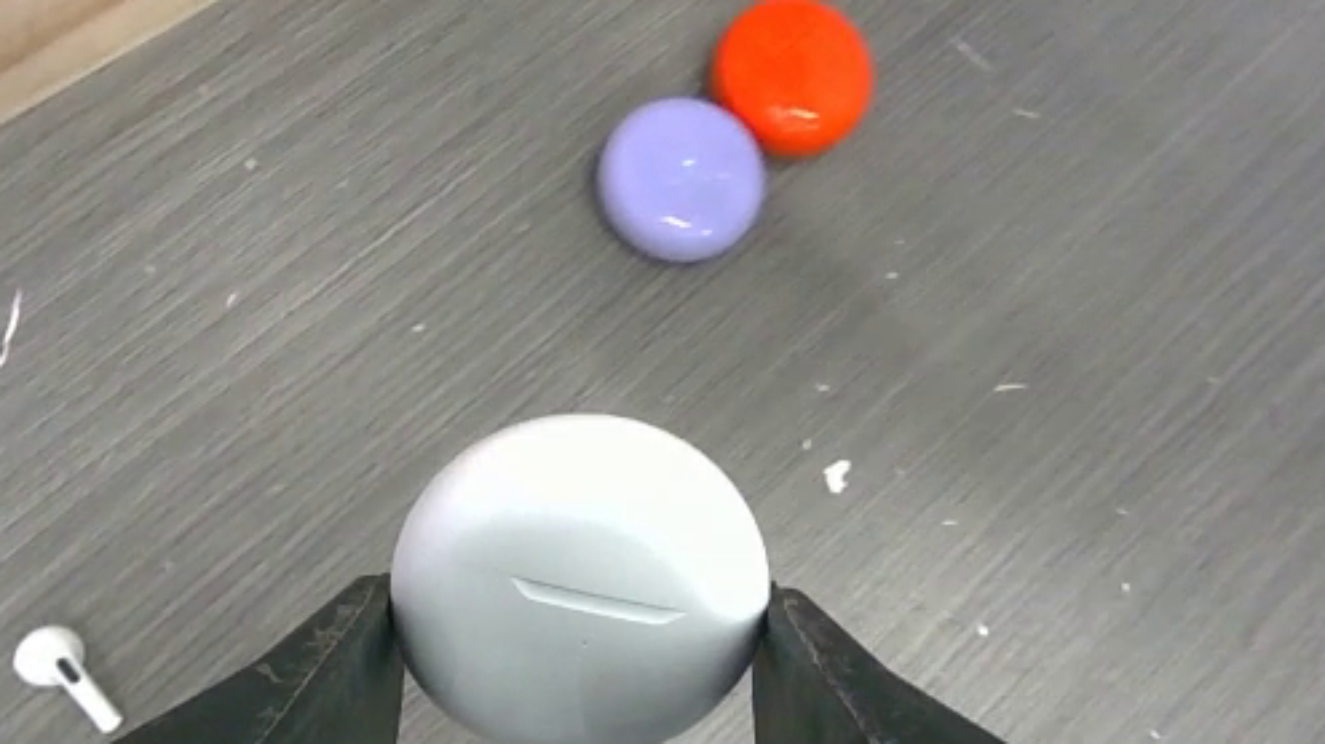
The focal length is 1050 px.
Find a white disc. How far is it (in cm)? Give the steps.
Location: (579, 563)
Opposite edges: (392, 587), (769, 587)
Size in pixels = 769 - 392 = 377 px
True size ≈ 4.8 cm
Distance = focal length * true size / size in pixels = 1050 * 4.8 / 377 = 13.4 cm
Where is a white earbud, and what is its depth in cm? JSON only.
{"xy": [52, 657], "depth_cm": 27.2}
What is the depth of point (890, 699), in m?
0.10
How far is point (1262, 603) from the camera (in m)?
0.32
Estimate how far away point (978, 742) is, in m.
0.09
